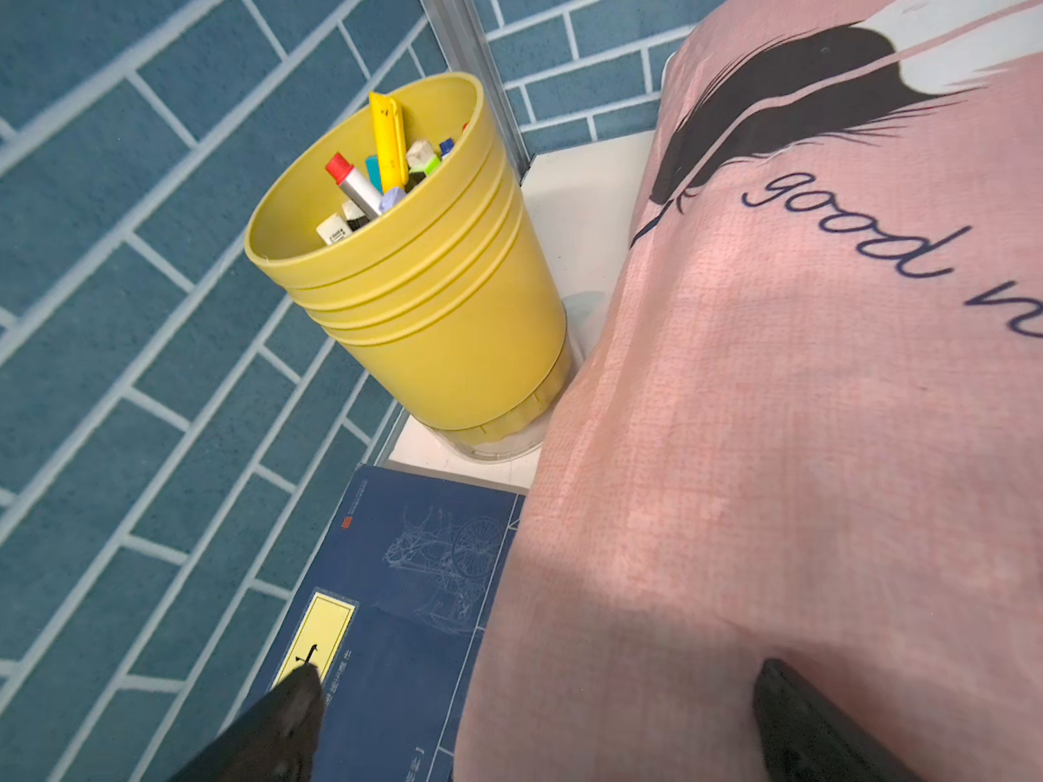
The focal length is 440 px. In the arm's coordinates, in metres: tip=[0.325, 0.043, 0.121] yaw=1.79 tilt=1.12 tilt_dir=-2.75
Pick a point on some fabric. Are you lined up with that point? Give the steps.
Fabric: at (858, 470)
Going straight down, the gripper lands at: (576, 661)
Offset right in the image: about 0.076 m
Offset up in the image: about 0.035 m
Image right, in the arm's axes = (cos(yaw), sin(yaw)) = (cos(1.79), sin(1.79)) = (-0.217, 0.976)
Image up, in the arm's axes = (-sin(yaw), cos(yaw)) = (-0.976, -0.217)
Move = offset right * image right + offset up * image up = 0.076 * (-0.217, 0.976) + 0.035 * (-0.976, -0.217) = (-0.051, 0.067) m
Target = tip + move = (0.325, 0.043) + (-0.051, 0.067) = (0.274, 0.110) m
Length of the move = sqrt((-0.051)^2 + 0.067^2) = 0.084 m
Lined up (within 0.02 m)? 0.084 >= 0.02, so no
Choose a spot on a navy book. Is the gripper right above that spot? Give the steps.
Navy book: at (392, 598)
Going straight down, the gripper lands at: (576, 661)
Offset right in the image: about -0.144 m
Offset up in the image: about 0.048 m
Image right, in the arm's axes = (cos(yaw), sin(yaw)) = (cos(1.79), sin(1.79)) = (-0.217, 0.976)
Image up, in the arm's axes = (-sin(yaw), cos(yaw)) = (-0.976, -0.217)
Move = offset right * image right + offset up * image up = -0.144 * (-0.217, 0.976) + 0.048 * (-0.976, -0.217) = (-0.016, -0.151) m
Target = tip + move = (0.325, 0.043) + (-0.016, -0.151) = (0.309, -0.108) m
Length of the move = sqrt((-0.016)^2 + (-0.151)^2) = 0.152 m
Lined up (within 0.02 m)? 0.152 >= 0.02, so no
